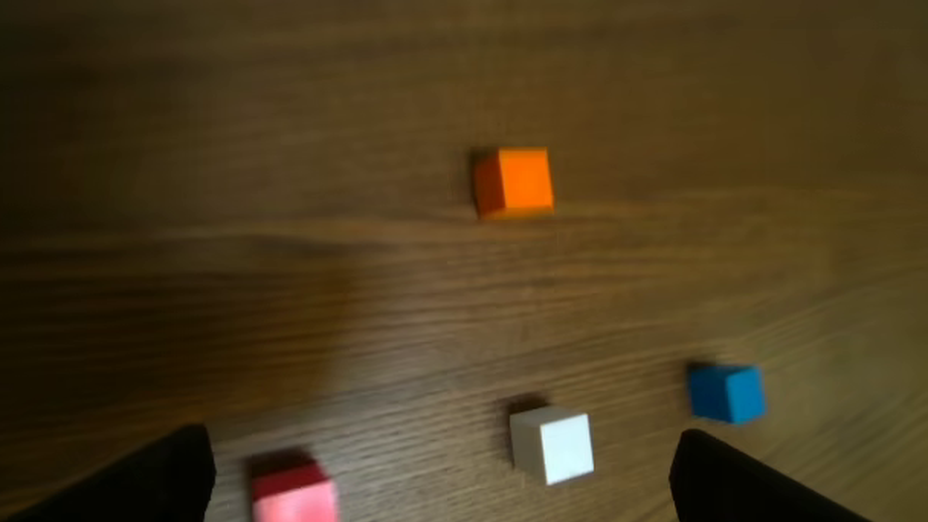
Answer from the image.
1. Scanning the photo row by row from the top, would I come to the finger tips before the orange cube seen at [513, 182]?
No.
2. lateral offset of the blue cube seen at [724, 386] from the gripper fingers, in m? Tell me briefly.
About 0.143 m to the right.
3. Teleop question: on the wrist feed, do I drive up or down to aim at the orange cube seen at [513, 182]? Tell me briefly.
Up, as the camera sees it.
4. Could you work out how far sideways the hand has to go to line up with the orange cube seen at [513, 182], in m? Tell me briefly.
About 0.025 m to the right.
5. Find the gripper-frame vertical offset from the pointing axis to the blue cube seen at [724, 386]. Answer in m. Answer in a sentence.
The up/down offset of the blue cube seen at [724, 386] from the tool axis, in gripper coordinates, is 0.094 m down.
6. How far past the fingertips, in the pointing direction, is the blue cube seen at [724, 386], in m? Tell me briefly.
About 0.145 m, forward only.
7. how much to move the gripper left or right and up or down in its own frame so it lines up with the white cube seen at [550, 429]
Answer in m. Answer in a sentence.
Move the gripper 0.043 m to the right and 0.082 m down.
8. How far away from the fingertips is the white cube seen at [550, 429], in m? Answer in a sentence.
It's 0.133 m.
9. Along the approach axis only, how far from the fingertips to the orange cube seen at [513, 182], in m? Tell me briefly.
0.148 m more.
